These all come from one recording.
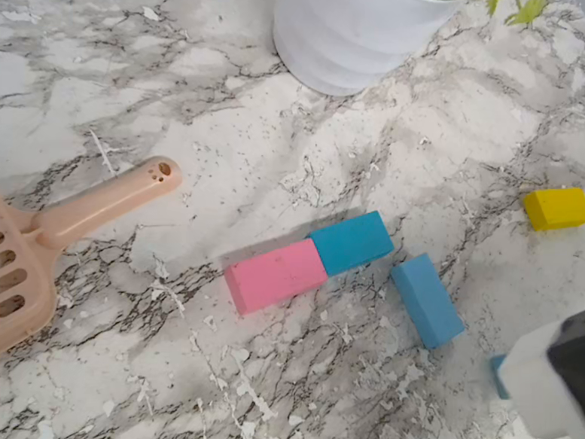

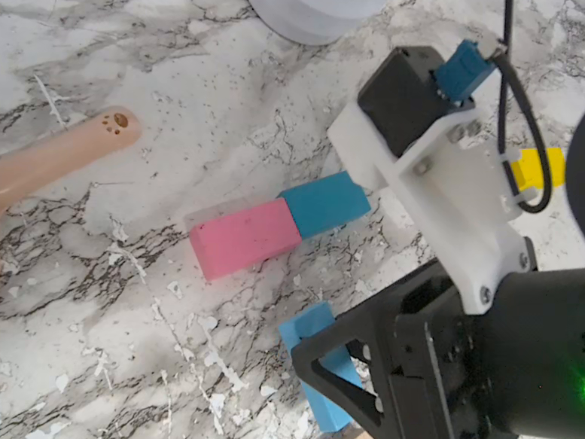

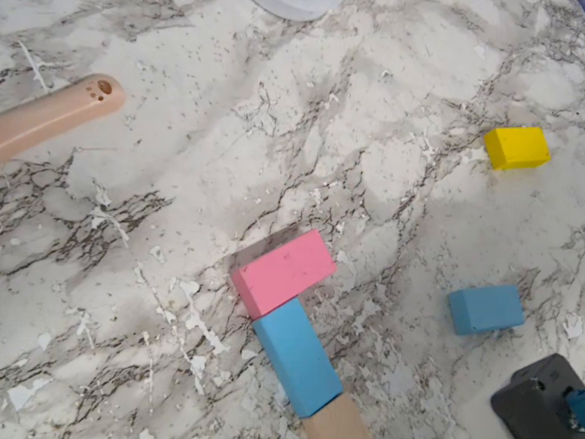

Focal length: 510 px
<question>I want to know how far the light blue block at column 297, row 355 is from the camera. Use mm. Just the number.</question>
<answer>285</answer>
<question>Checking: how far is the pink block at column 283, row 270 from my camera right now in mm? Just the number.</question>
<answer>299</answer>
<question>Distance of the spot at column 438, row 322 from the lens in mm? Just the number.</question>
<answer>358</answer>
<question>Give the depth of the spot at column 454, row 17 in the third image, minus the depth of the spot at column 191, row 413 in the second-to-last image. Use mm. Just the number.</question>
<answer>224</answer>
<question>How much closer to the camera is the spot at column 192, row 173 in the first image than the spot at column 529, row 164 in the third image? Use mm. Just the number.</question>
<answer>113</answer>
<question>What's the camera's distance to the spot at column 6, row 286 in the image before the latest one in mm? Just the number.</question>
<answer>243</answer>
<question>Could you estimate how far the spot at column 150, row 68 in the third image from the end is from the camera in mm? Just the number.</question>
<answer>355</answer>
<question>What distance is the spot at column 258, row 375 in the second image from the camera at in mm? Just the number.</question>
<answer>283</answer>
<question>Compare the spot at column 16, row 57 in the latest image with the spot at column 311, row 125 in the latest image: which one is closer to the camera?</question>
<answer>spot at column 16, row 57 in the latest image</answer>
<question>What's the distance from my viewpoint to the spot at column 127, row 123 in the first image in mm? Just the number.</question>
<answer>332</answer>
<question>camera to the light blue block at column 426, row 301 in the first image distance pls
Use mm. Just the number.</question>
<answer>349</answer>
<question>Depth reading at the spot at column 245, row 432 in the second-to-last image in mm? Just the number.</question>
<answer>269</answer>
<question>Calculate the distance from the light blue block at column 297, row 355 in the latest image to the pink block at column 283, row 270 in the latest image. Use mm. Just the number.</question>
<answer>47</answer>
